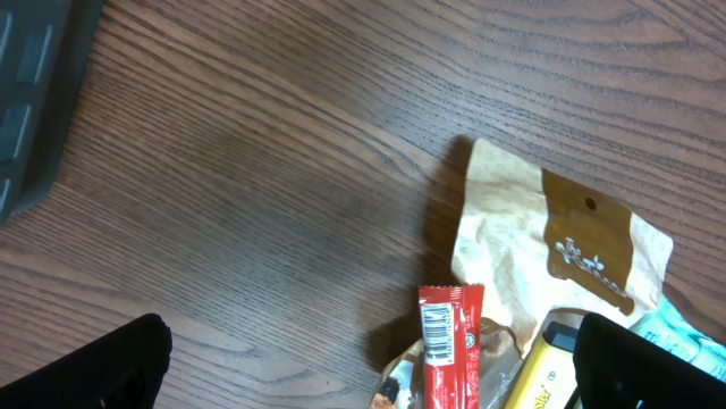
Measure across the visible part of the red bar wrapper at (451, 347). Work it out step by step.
Real size ≈ 2.9 cm
Opposite edges: (425, 347), (479, 347)
Apparent size = 479 − 425 = 54 px
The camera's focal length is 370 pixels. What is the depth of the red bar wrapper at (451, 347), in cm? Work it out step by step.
Depth = focal length × real size / apparent size = 370 × 2.9 / 54 = 19.9 cm
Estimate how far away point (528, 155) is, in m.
0.22
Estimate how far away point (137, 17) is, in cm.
19.5
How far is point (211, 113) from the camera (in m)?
0.21
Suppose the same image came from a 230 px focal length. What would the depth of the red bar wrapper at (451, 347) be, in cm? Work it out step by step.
Depth = focal length × real size / apparent size = 230 × 2.9 / 54 = 12.4 cm
